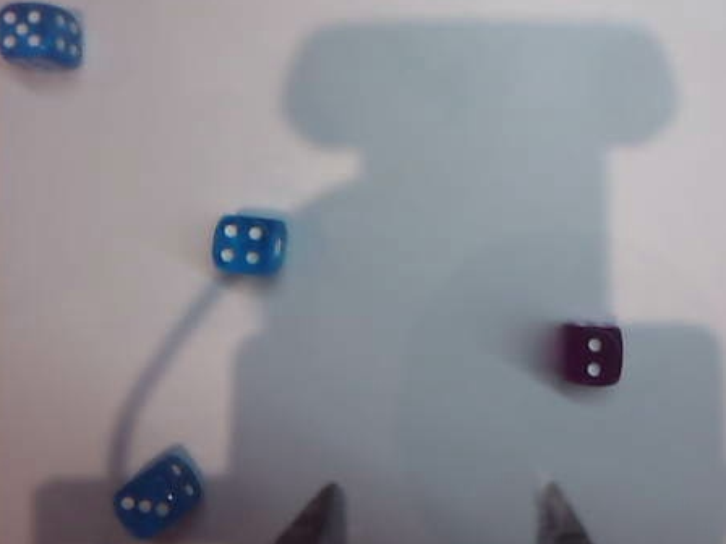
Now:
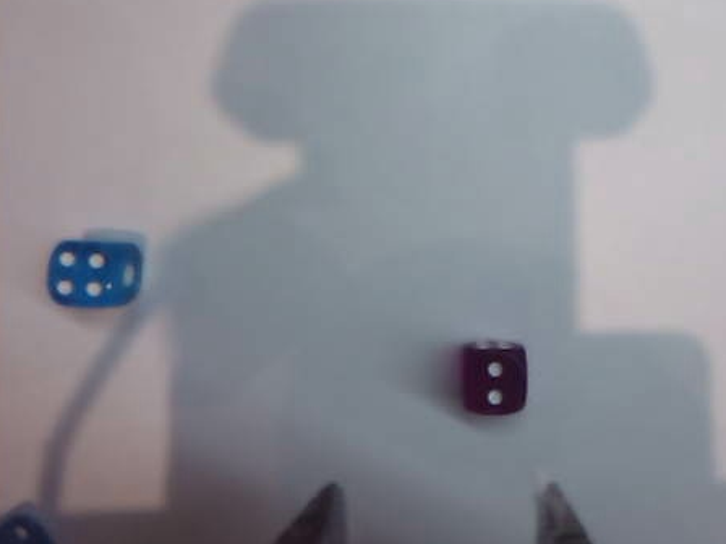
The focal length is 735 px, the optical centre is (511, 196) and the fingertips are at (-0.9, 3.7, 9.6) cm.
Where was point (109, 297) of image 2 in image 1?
[263, 265]
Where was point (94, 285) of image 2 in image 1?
[253, 254]
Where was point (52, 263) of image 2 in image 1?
[217, 233]
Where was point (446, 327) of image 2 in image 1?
[536, 308]
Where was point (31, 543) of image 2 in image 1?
[184, 479]
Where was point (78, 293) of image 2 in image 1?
[237, 261]
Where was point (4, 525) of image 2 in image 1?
[160, 463]
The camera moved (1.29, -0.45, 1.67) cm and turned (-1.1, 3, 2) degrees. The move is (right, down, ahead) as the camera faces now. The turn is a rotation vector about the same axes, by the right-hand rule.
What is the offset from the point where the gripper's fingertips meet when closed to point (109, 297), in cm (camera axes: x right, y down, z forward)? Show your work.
Same point in image 1: (263, 265)
Lens distortion: small
With the camera's turn undone = (263, 265) rotated by (1.1, -3, -2) degrees = (222, 261)
Disparity in x = 222 − 109 = 113 px
Pixels from centre = 222 − 511 = -289 px
Depth = (focal length × move right − pixels from centre × move ahead) ÷ disparity = (735 × 1.29 − (-289) × 1.67) ÷ 113 = (948.15 − (-482.63)) ÷ 113 = 1430.78 ÷ 113 = 12.7 cm
Right of the camera = (x − centre x) × depth ÷ focal length = (109 − 511) × 12.7 ÷ 735 = -6.9 cm
Down from the camera = (y − centre y) × depth ÷ focal length = (297 − 196) × 12.7 ÷ 735 = 1.7 cm
Offset = (right, down, depth) − fingertips = (-6.9, 1.7, 12.7) − (-0.9, 3.7, 9.6) = (-6.0, -2.0, 3.1) cm
Between the fingers? no
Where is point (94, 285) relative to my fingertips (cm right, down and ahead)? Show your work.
Same point in image 1: (253, 254)
Lens distortion: small
With the camera's turn undone = (253, 254) rotated by (1.1, -3, -2) degrees = (211, 251)
Disparity in x = 211 − 94 = 117 px
Pixels from centre = 211 − 511 = -300 px
Depth = (focal length × move right − pixels from centre × move ahead) ÷ disparity = (735 × 1.29 − (-300) × 1.67) ÷ 117 = (948.15 − (-501)) ÷ 117 = 1449.15 ÷ 117 = 12.4 cm
Right of the camera = (x − centre x) × depth ÷ focal length = (94 − 511) × 12.4 ÷ 735 = -7.0 cm
Down from the camera = (y − centre y) × depth ÷ focal length = (285 − 196) × 12.4 ÷ 735 = 1.5 cm
Offset = (right, down, depth) − fingertips = (-7.0, 1.5, 12.4) − (-0.9, 3.7, 9.6) = (-6.1, -2.2, 2.8) cm
Between the fingers? no
